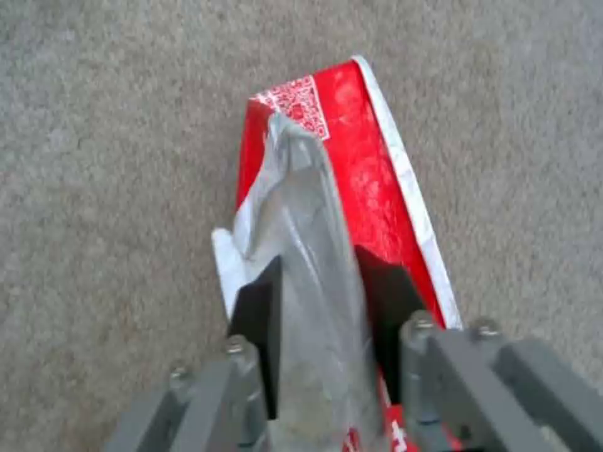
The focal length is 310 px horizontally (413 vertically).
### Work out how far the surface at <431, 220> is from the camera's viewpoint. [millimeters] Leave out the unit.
150

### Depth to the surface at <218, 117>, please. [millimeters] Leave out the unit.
143

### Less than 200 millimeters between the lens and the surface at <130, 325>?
Yes.

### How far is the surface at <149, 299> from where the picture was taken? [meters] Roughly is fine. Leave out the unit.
0.12

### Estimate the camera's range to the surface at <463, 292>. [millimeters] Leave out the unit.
145

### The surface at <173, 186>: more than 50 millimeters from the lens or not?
Yes.

